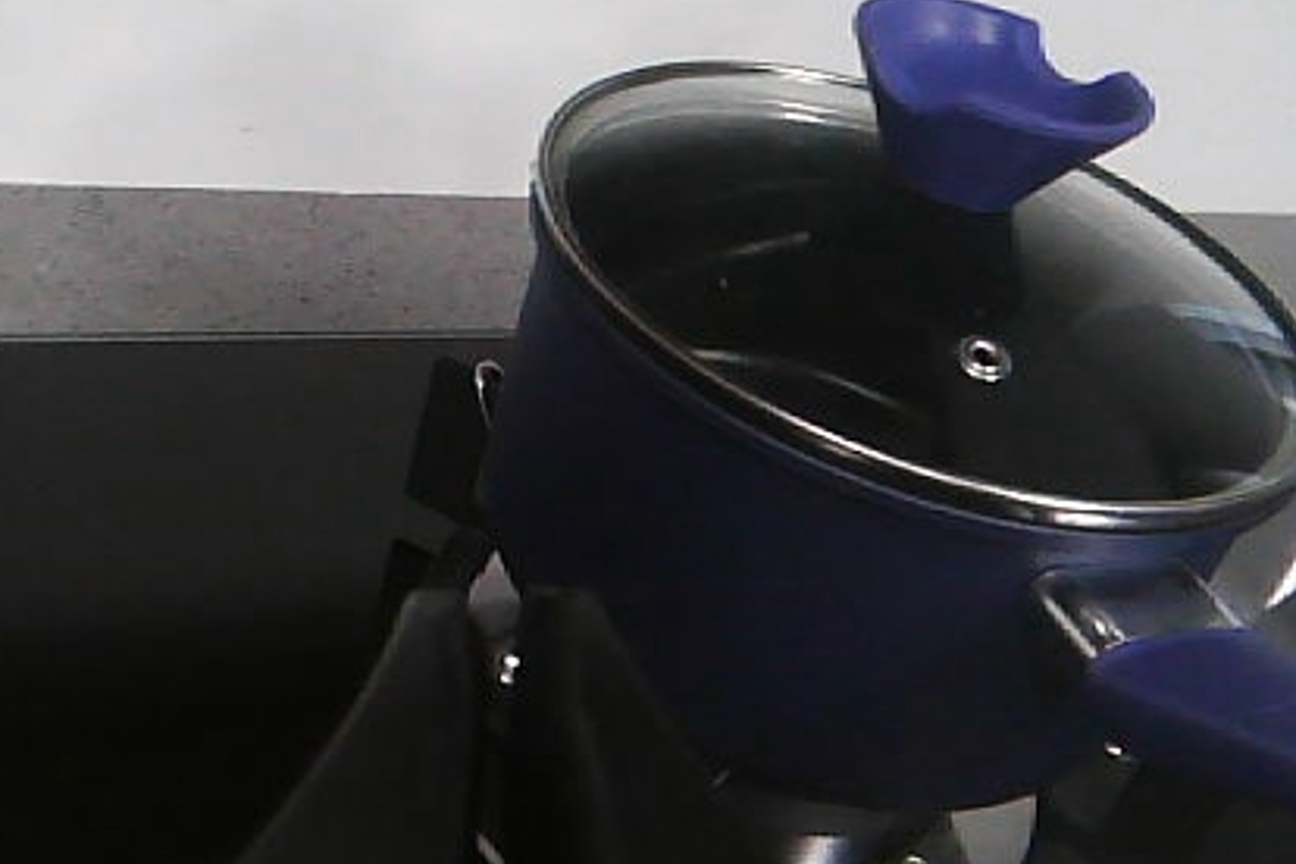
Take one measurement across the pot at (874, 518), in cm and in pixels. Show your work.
Actual size ≈ 14.2 cm
Edge pixels: (960, 804), (1142, 91)
Size in pixels = sqrt((1142 - 960)^2 + (804 - 91)^2) = 736 px
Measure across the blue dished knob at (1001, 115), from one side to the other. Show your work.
Actual size ≈ 4.5 cm
Edge pixels: (867, 71), (1102, 149)
Size in pixels = sqrt((1102 - 867)^2 + (149 - 71)^2) = 248 px
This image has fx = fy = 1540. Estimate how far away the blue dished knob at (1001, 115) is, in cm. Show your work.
Depth = focal length * actual size / size in pixels = 1540 * 4.5 / 248 = 27.9 cm
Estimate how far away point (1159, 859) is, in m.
0.394
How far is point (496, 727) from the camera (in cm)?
21.1
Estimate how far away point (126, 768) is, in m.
0.360
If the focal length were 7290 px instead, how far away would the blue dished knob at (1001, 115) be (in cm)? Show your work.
Depth = focal length * actual size / size in pixels = 7290 * 4.5 / 248 = 132.3 cm
